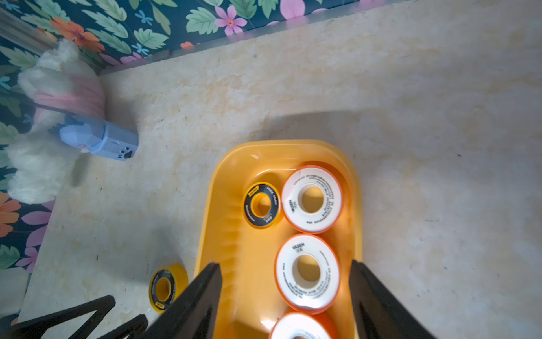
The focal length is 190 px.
Of pixel (116, 12) and pixel (361, 97), is the latter farther from the camera? Answer in JSON.
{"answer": false}

distance from camera to pixel (474, 273) in inches? Round it. Answer in JSON.
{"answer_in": 7}

Between pixel (360, 61) and the white-faced spool at (307, 272), which is at greater depth? Answer in JSON.
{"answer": "pixel (360, 61)"}

How far from the camera would you say pixel (205, 224) is in inches? Round it. Answer in JSON.
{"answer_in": 8}

Please tell me the depth of pixel (294, 76) as seen from the camera. Give it in inches. Round it. Answer in JSON.
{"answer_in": 11}

Is pixel (184, 31) less than 30 inches away from where the picture was taken? Answer in JSON.
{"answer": true}

